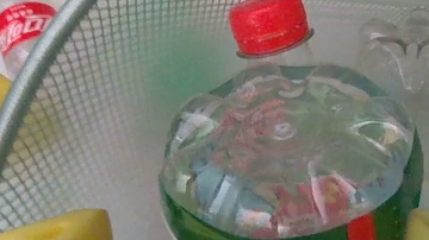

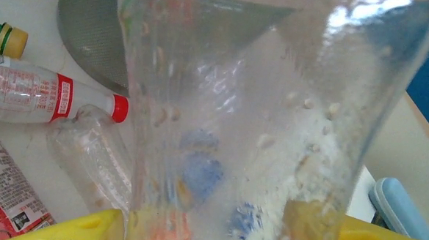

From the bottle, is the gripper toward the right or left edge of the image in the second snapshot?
right
